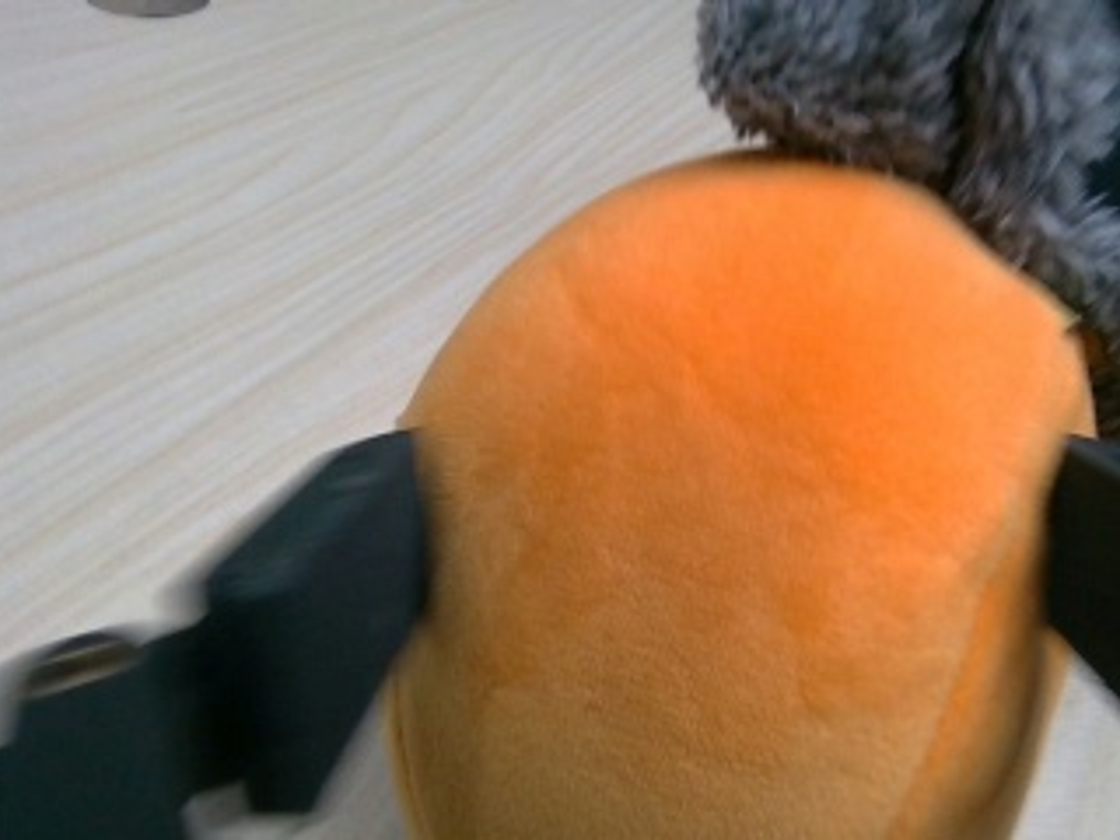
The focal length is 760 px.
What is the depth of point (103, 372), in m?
0.203
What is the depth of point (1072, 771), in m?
0.174
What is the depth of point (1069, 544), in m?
0.085
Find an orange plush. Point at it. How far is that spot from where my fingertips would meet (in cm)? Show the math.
Where the fingertips would meet: pixel (726, 471), depth ≈ 11.4 cm
Orange plush: pixel (743, 488), depth ≈ 8.1 cm
Forward = object depth - fingertip depth = 8.1 - 11.4 = -3.3 cm
Right of the fingertips ≈ -0.1 cm
Down from the fingertips ≈ 0.0 cm
Total distance = sqrt(forward^2 + right^2 + down^2) = sqrt((-3.3)^2 + (-0.1)^2 + 0.0^2) = 3.3 cm
